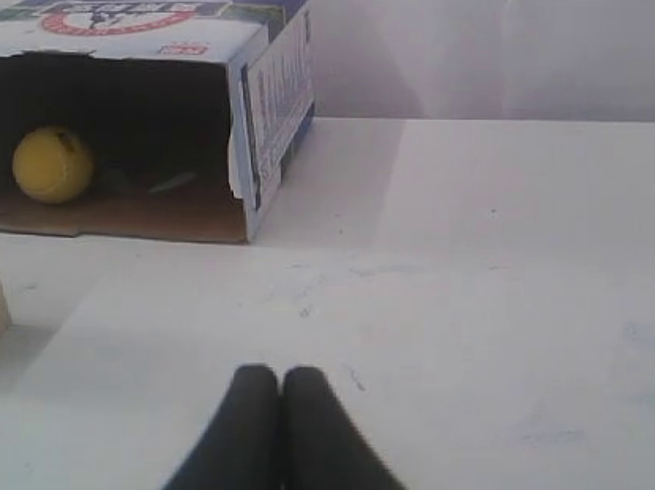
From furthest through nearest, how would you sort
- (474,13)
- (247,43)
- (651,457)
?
(474,13) → (247,43) → (651,457)

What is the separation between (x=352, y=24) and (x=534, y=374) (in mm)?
389

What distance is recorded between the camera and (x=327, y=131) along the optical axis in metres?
0.677

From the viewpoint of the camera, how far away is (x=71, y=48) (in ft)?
1.566

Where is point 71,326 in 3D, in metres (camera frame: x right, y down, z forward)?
(-0.152, 0.049, 0.456)

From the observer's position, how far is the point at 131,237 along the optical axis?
1.782 ft

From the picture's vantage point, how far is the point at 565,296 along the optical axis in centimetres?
45.3

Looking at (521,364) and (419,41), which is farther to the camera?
(419,41)

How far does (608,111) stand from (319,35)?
0.849 ft

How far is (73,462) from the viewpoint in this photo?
361 millimetres

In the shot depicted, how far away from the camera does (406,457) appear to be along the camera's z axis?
1.155ft

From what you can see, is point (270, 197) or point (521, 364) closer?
point (521, 364)

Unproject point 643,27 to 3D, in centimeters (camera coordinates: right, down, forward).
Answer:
(25.5, -17.7, 65.1)

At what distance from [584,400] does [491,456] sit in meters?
0.060

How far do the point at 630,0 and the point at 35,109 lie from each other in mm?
475

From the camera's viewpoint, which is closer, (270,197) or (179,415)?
(179,415)

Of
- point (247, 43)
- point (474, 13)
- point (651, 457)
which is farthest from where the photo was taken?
point (474, 13)

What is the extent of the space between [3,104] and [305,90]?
23.5cm

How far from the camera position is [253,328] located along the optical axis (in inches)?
17.53

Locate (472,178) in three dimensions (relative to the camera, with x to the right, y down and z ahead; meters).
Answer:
(0.107, -0.050, 0.587)

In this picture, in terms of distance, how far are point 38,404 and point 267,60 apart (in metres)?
0.266

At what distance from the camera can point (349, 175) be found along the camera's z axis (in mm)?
600

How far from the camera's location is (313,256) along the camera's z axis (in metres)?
0.507
